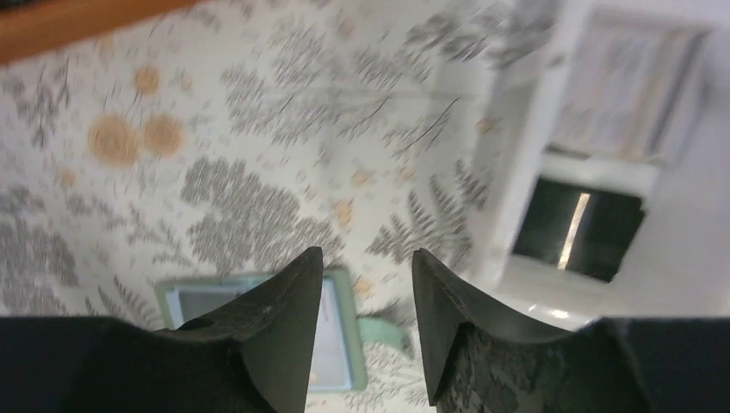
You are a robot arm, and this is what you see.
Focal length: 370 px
Laying a cloth over one half of the frame, right or left, which half leaves the part of the white tray at [534, 172] uncovered?
Answer:
left
After flipping this image so top swaps with bottom, is the white tray at [534, 172] on the right or left?
Answer:
right
